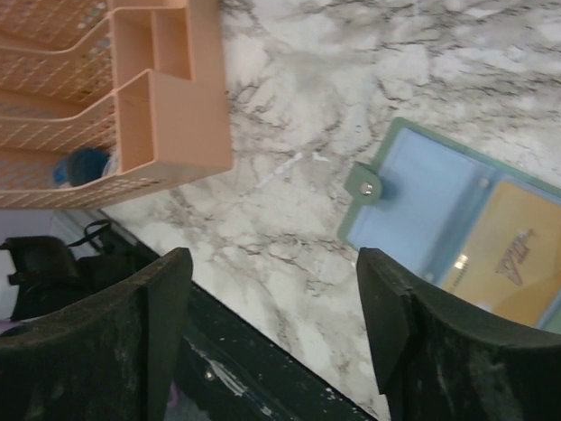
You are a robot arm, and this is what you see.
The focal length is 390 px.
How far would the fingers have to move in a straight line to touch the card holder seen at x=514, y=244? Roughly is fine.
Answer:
approx. 16 centimetres
